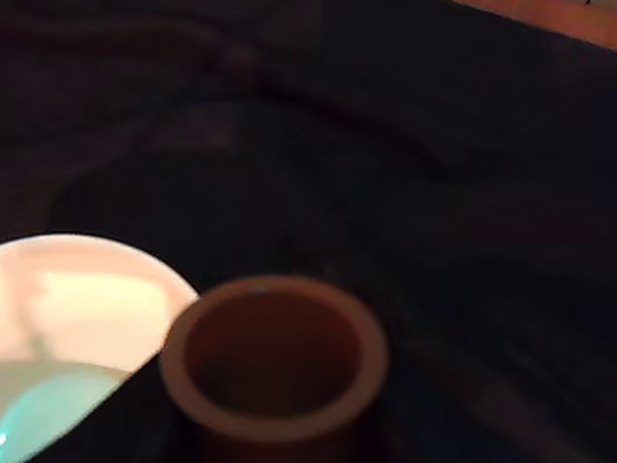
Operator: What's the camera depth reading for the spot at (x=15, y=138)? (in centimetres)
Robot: 31.3
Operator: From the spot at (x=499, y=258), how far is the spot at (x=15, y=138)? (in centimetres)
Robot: 18.1
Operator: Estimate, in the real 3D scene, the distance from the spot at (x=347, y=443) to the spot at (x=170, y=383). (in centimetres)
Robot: 2.1
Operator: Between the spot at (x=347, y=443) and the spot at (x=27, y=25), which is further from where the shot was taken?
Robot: spot at (x=27, y=25)
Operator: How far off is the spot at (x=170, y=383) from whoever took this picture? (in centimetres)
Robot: 10.1
